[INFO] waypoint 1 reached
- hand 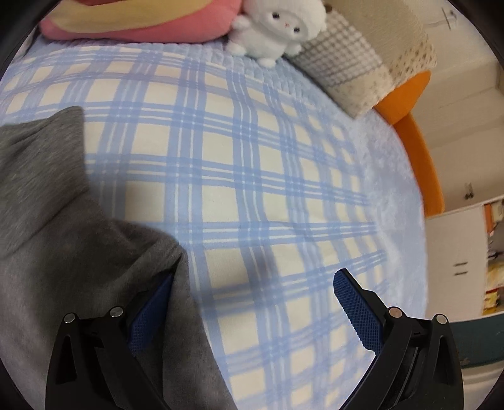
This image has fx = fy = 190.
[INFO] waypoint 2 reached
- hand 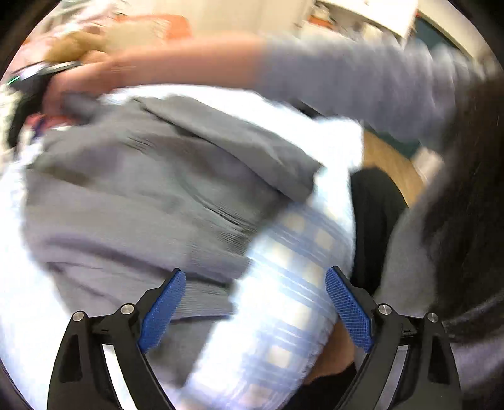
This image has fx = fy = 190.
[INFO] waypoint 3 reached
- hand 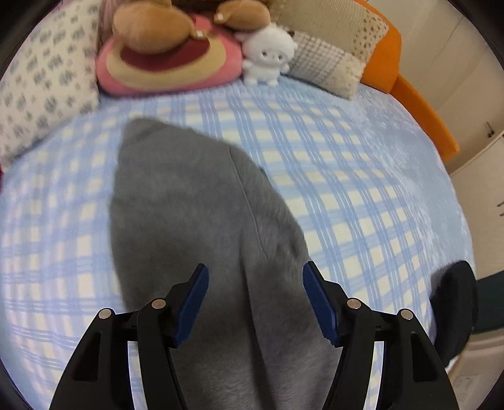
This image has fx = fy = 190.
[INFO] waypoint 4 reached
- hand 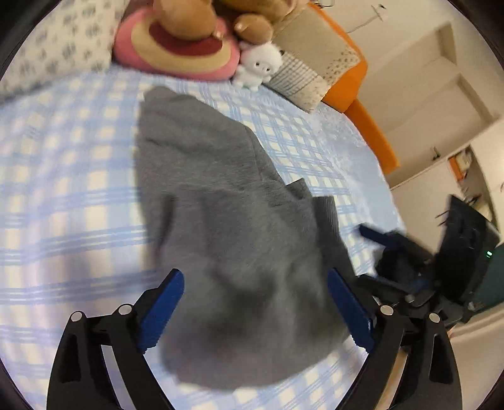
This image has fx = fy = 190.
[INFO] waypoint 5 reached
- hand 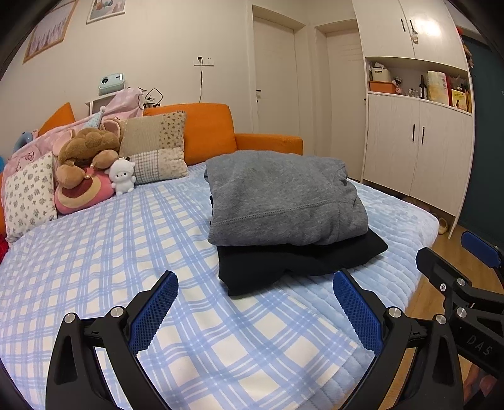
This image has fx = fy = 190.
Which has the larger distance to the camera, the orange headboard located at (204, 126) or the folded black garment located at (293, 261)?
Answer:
orange headboard
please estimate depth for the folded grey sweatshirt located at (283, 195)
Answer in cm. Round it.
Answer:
26
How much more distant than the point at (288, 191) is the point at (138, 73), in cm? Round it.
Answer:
62
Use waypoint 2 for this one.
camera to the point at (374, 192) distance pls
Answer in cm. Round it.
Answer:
34
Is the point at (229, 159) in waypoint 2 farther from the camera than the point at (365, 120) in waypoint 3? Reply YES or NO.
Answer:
NO
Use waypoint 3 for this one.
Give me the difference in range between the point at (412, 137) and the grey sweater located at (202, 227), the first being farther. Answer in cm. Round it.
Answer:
31
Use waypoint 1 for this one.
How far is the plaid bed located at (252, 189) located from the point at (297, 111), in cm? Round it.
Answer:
16
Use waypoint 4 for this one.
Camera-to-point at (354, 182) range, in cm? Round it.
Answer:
57
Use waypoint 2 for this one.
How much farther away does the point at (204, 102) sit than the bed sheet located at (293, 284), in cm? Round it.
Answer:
23
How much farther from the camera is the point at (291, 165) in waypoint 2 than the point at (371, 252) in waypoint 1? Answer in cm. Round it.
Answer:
6
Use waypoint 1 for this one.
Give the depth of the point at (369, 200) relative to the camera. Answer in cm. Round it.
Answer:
31
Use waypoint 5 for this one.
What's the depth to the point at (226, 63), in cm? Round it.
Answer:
123
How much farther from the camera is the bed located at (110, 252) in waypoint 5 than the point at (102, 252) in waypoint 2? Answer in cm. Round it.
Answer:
15
